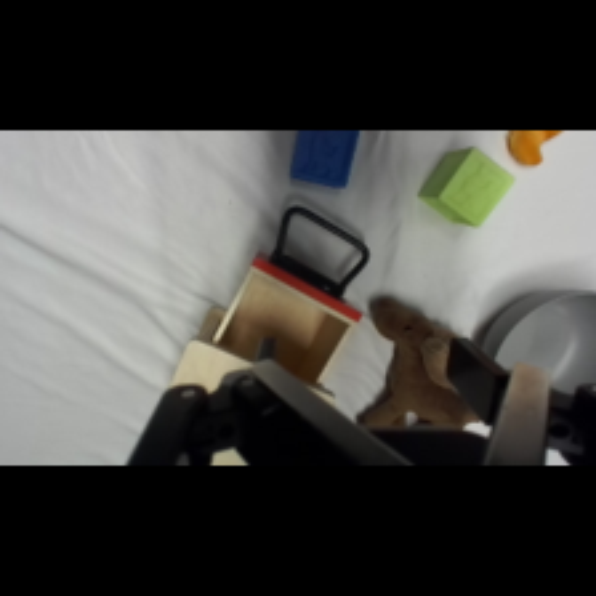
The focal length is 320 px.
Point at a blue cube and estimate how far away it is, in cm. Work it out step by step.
Pixel: (325, 155)
Endpoints: (293, 149), (353, 161)
Size in the image = sqrt((353 - 293)**2 + (161 - 149)**2) = 61 px
Real size ~ 5.8 cm
Distance from the camera = focal length * real size / size in the image = 320 * 5.8 / 61 = 30.4 cm
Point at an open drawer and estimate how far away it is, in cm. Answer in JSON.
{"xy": [286, 331], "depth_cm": 39.9}
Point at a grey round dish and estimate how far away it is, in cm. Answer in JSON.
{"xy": [546, 333], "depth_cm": 42.1}
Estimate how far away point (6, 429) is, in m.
0.434
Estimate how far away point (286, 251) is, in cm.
38.0
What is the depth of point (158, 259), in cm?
37.6
